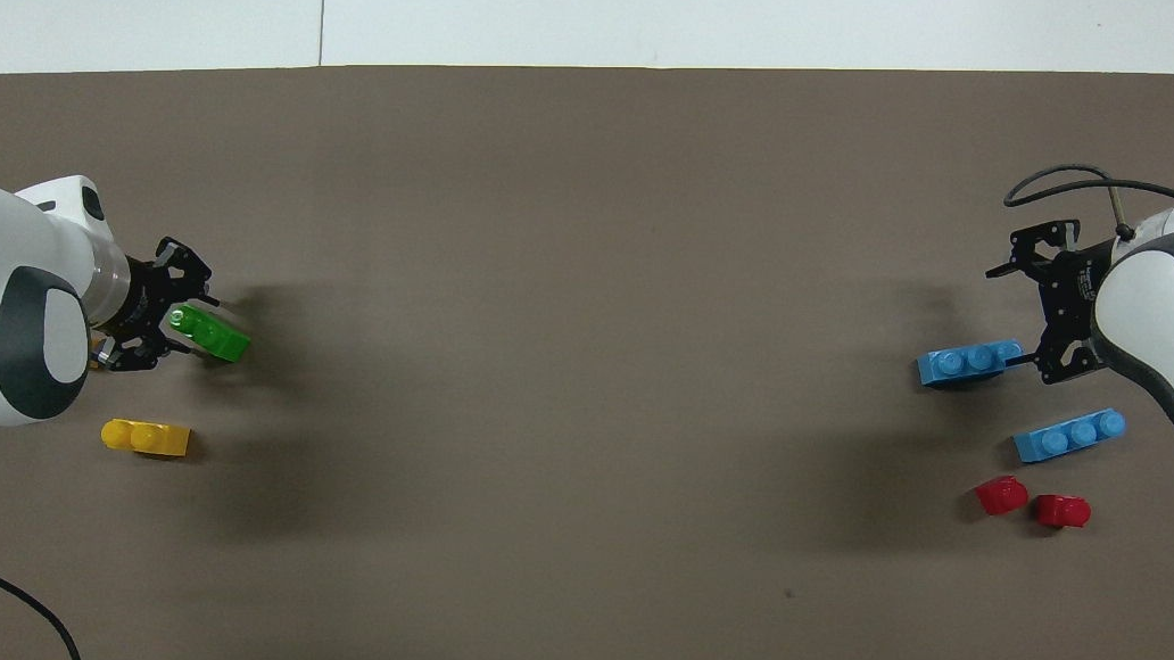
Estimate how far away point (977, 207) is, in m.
0.881
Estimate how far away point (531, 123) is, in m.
0.891
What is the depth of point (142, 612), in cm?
82.9
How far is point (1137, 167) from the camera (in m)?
0.885
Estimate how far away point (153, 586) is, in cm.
82.9
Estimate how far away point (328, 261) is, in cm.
87.6
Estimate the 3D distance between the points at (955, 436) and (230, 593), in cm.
80.1
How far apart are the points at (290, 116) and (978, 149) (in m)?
0.787
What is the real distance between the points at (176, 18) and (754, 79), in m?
0.685
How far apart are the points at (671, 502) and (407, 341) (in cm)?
34.3
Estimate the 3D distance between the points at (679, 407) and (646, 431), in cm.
4.4
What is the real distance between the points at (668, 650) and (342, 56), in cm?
76.5
